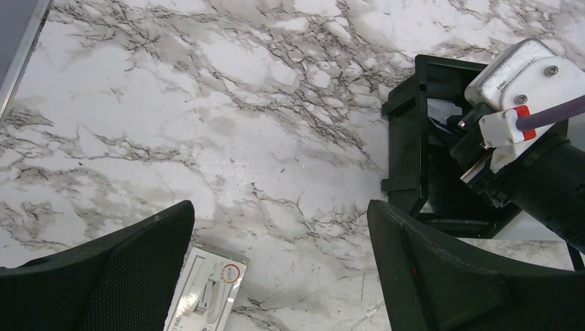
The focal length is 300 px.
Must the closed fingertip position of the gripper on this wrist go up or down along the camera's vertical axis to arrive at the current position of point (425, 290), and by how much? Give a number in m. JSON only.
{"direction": "down", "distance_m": 0.017}

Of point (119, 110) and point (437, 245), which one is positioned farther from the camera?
point (119, 110)

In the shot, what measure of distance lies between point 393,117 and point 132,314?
318 mm

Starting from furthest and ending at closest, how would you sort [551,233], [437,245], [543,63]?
[551,233] > [543,63] > [437,245]

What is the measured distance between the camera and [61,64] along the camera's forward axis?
0.300 meters

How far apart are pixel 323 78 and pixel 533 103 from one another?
220 mm

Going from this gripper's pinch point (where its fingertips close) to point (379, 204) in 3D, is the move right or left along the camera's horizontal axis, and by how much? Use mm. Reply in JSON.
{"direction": "right", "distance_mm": 45}

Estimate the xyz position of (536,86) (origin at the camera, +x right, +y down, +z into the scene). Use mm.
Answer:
(136, -47, 167)

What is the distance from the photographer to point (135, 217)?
297mm

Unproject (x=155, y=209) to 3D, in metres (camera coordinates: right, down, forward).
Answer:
(-0.141, 0.041, 0.301)

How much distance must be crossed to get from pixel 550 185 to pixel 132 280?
0.251 meters

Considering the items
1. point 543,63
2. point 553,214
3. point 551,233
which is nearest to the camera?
point 543,63

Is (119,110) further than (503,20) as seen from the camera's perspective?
No

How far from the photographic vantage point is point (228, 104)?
0.327 meters

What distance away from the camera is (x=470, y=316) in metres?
0.065

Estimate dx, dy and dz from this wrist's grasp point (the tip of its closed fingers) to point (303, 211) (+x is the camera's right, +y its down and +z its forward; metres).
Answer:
(0.017, 0.028, 0.179)

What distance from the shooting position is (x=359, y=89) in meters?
0.357

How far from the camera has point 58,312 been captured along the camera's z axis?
62 millimetres

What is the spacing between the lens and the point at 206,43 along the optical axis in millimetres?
330

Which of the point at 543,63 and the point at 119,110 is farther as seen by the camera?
the point at 119,110

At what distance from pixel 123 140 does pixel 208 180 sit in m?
0.094

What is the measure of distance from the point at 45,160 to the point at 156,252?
0.878 feet

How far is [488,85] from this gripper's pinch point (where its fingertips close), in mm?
142

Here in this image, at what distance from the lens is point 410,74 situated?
373 millimetres

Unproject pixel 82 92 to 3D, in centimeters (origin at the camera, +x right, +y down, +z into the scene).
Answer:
(-21.7, -7.9, 30.1)

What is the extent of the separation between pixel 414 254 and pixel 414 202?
19.8cm

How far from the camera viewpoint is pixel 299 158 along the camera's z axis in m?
0.334
